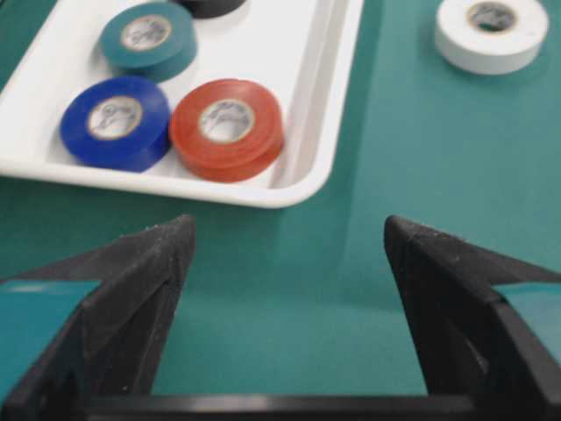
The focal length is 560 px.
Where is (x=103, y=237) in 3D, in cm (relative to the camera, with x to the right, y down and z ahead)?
(-10.6, 2.0, 35.1)

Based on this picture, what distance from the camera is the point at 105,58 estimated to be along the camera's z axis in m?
0.408

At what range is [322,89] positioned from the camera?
1.209ft

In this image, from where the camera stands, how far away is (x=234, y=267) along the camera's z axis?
331 millimetres

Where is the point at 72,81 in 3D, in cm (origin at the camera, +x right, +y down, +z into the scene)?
(-14.9, -9.3, 41.6)

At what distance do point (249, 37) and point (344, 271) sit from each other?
0.213 metres

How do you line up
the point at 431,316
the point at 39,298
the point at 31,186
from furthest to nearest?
the point at 31,186
the point at 431,316
the point at 39,298

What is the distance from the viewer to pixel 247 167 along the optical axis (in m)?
0.355

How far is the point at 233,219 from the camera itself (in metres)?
0.350

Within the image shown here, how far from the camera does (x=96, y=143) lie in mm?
365

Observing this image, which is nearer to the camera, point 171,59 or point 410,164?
point 410,164

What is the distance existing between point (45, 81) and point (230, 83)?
0.434 ft

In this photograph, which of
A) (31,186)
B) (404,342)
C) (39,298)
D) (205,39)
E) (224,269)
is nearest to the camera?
(39,298)

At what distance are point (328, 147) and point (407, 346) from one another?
0.119 meters

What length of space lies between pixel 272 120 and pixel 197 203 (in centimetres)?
7.3

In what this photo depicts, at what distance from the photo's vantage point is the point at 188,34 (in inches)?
16.22

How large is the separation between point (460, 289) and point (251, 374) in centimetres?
21.7

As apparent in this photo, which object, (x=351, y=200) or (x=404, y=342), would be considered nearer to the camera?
(x=404, y=342)

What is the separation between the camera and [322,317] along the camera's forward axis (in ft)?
1.018

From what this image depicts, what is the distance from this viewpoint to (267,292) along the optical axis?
321 mm

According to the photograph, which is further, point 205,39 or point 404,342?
point 205,39

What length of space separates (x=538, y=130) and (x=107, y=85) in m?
0.295

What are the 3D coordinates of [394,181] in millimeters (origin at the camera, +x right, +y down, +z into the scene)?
(78, -16, 356)
